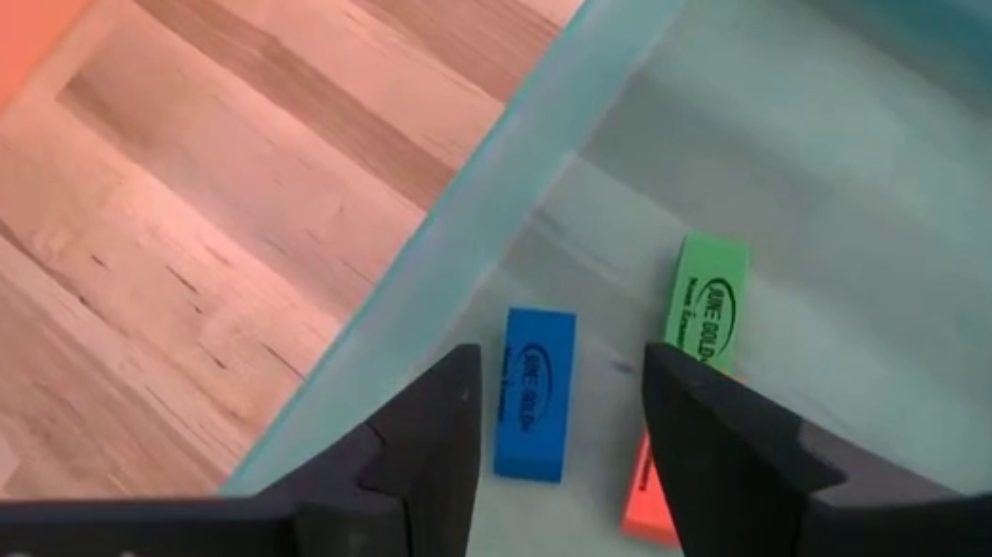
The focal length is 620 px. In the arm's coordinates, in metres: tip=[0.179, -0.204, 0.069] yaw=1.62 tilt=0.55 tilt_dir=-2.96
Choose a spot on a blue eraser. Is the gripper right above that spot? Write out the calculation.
Blue eraser: pixel (534, 394)
Going straight down, the gripper lands at: (569, 374)
Error right in the picture ≈ -0.010 m
Error up in the picture ≈ -0.006 m
Picture right, in the arm's axes = (cos(yaw), sin(yaw)) = (cos(1.62), sin(1.62)) = (-0.049, 0.999)
Picture up, in the arm's axes = (-sin(yaw), cos(yaw)) = (-0.999, -0.049)
Move = error right × picture right + error up × picture up = -0.010 × (-0.049, 0.999) + (-0.006) × (-0.999, -0.049) = (0.006, -0.010) m
Target = tip + move = (0.179, -0.204) + (0.006, -0.010) = (0.185, -0.214) m
Distance to move = √(0.006² + (-0.010)²) = 0.012 m
Lined up (within 0.02 m)? 0.012 < 0.02, so yes
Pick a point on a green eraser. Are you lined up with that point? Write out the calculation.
Green eraser: pixel (705, 303)
Going straight down, the gripper lands at: (569, 374)
Error right in the picture ≈ 0.040 m
Error up in the picture ≈ 0.020 m
Picture right, in the arm's axes = (cos(yaw), sin(yaw)) = (cos(1.62), sin(1.62)) = (-0.049, 0.999)
Picture up, in the arm's axes = (-sin(yaw), cos(yaw)) = (-0.999, -0.049)
Move = error right × picture right + error up × picture up = 0.040 × (-0.049, 0.999) + 0.020 × (-0.999, -0.049) = (-0.022, 0.039) m
Target = tip + move = (0.179, -0.204) + (-0.022, 0.039) = (0.157, -0.165) m
Distance to move = √((-0.022)² + 0.039²) = 0.045 m
Lined up (within 0.02 m)? 0.045 ≥ 0.02, so no
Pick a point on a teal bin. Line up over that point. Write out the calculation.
Teal bin: pixel (460, 308)
Going straight down, the gripper lands at: (569, 374)
Error right in the picture ≈ -0.034 m
Error up in the picture ≈ 0.020 m
Picture right, in the arm's axes = (cos(yaw), sin(yaw)) = (cos(1.62), sin(1.62)) = (-0.049, 0.999)
Picture up, in the arm's axes = (-sin(yaw), cos(yaw)) = (-0.999, -0.049)
Move = error right × picture right + error up × picture up = -0.034 × (-0.049, 0.999) + 0.020 × (-0.999, -0.049) = (-0.018, -0.035) m
Target = tip + move = (0.179, -0.204) + (-0.018, -0.035) = (0.161, -0.239) m
Distance to move = √((-0.018)² + (-0.035)²) = 0.039 m
Lined up to begin with (within 0.02 m)? 0.039 ≥ 0.02, so no
